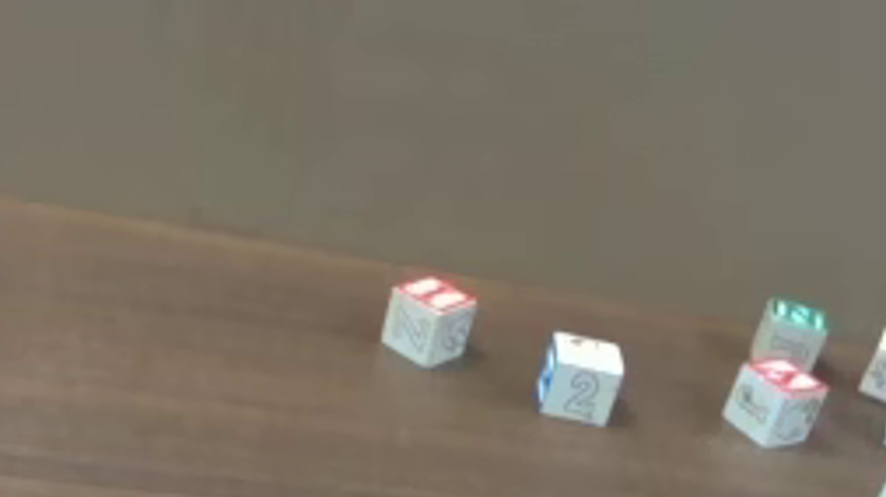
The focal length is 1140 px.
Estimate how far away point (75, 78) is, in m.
0.568
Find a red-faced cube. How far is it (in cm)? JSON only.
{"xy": [772, 404], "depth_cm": 52.0}
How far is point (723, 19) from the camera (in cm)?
55.8
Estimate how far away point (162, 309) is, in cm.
52.8
